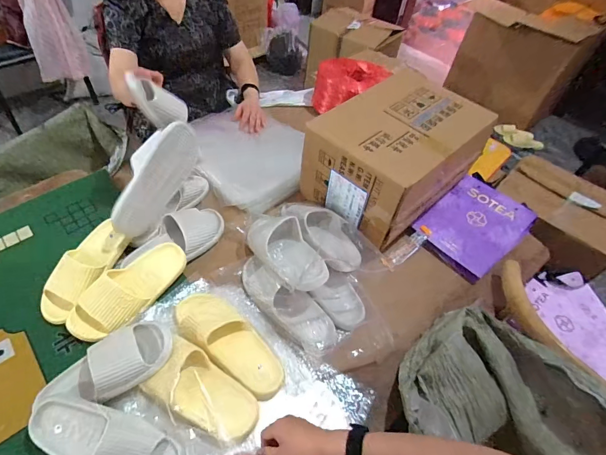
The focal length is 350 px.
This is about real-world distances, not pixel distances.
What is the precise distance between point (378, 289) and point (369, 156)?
0.290m

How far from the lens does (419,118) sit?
82.0 centimetres

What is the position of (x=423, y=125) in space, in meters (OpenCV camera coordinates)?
(0.266, -0.224, 0.805)

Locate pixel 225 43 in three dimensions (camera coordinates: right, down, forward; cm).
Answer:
(-26.8, -62.4, 120.7)

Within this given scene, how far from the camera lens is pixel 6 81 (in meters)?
1.676

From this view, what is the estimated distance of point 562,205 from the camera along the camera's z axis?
128.4 centimetres

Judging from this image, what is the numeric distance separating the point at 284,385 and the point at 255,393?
0.056m

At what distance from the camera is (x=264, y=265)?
2.510 ft

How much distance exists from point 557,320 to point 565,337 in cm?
4.0

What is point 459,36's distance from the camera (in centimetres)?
243.0

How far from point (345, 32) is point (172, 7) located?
100.8 cm

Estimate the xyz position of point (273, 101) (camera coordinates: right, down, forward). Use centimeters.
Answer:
(-10.4, -42.3, 120.2)

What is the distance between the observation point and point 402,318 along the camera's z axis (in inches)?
30.35

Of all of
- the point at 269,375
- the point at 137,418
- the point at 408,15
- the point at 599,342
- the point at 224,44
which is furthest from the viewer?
the point at 408,15

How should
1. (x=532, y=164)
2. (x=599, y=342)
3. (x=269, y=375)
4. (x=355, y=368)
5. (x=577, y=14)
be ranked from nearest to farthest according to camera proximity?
(x=269, y=375)
(x=355, y=368)
(x=599, y=342)
(x=532, y=164)
(x=577, y=14)

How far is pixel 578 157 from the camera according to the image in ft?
6.147

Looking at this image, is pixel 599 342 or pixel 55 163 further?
pixel 55 163

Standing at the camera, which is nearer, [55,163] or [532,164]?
[55,163]

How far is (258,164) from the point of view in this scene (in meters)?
0.999

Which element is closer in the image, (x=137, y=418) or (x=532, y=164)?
(x=137, y=418)

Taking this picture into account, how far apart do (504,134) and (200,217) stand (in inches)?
70.04

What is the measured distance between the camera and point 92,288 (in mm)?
660

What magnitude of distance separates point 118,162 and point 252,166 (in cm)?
36.7
